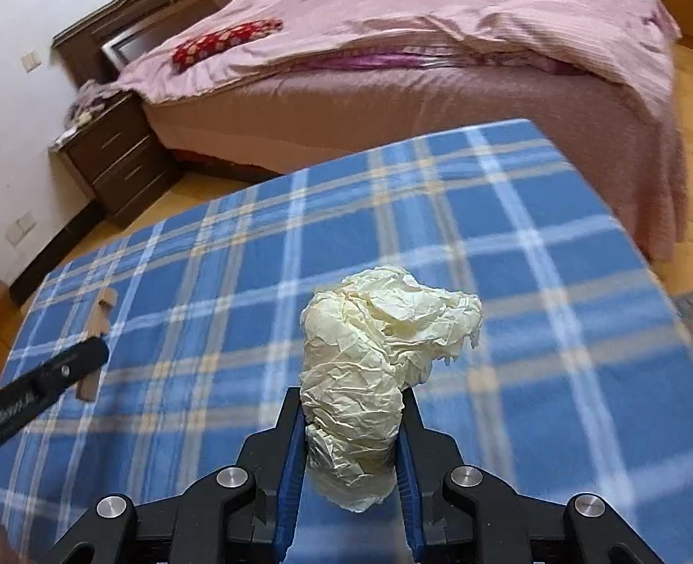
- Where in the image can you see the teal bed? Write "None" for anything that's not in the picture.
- None
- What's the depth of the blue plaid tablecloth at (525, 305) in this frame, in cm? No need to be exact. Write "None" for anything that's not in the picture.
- ~19 centimetres
